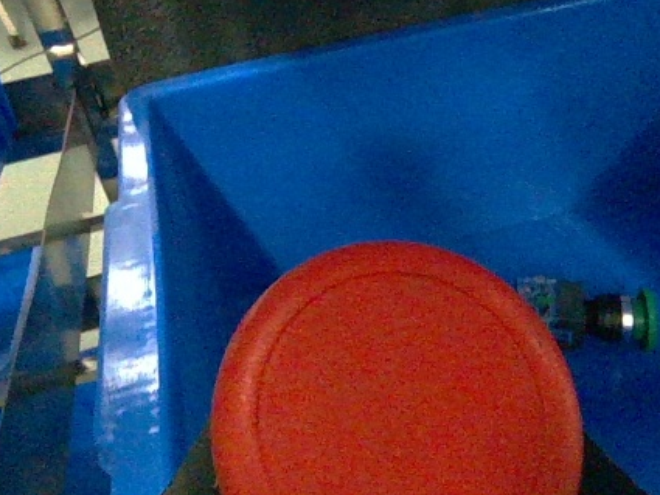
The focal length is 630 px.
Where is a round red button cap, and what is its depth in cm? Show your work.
Position in the image: (396, 416)
Endpoints: (215, 405), (576, 405)
Size in pixels = 576 - 215 = 361 px
Actual size ≈ 3.8 cm
Depth = focal length · actual size / size in pixels = 630 · 3.8 / 361 = 6.6 cm
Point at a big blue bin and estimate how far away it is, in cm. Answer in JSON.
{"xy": [600, 140], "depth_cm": 44.6}
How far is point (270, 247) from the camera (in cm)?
42.5
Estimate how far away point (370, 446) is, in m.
0.06
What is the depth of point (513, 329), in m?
0.07
